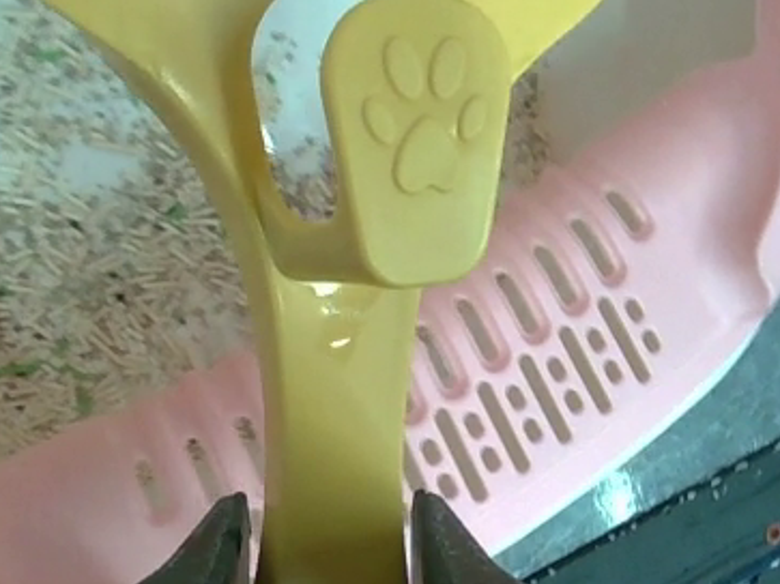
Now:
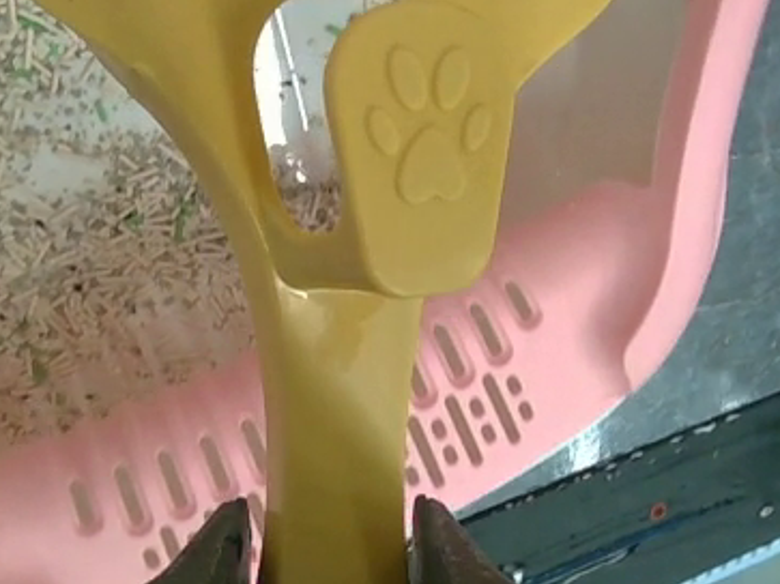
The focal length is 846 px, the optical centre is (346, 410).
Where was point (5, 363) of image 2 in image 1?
[45, 392]
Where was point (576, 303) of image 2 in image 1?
[689, 205]
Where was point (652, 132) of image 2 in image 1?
[739, 8]
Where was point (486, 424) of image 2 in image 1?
[609, 359]
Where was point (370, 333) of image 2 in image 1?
moved
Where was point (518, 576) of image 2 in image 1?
out of view
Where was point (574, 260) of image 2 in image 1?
[679, 157]
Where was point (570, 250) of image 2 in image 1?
[672, 147]
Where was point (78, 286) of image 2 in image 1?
[120, 295]
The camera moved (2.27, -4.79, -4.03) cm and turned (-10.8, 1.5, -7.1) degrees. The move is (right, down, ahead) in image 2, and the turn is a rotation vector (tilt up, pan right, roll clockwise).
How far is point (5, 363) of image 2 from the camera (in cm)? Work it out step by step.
In image 1: (45, 392)
Lens distortion: small
Without the rotation = (45, 392) rotated by (10.8, -1.5, 7.1) degrees = (26, 189)
Parallax in y = 189 - 363 = -174 px
Pixels from centre = 189 - 410 = -221 px
Depth = (focal length * move down - pixels from centre * move ahead) / parallax = (846 * (-4.79) - (-221) * (-4.03)) / (-174) = (-4052.34 - 890.63) / (-174) = -4942.97 / (-174) = 28.4 cm
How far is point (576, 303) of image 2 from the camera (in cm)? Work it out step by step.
In image 1: (689, 205)
Lens distortion: small
Without the rotation = (689, 205) rotated by (10.8, -1.5, 7.1) degrees = (718, 76)
Parallax in y = 76 - 303 = -227 px
Pixels from centre = 76 - 410 = -334 px
Depth = (focal length * move down - pixels from centre * move ahead) / parallax = (846 * (-4.79) - (-334) * (-4.03)) / (-227) = (-4052.34 - 1346.02) / (-227) = -5398.36 / (-227) = 23.8 cm
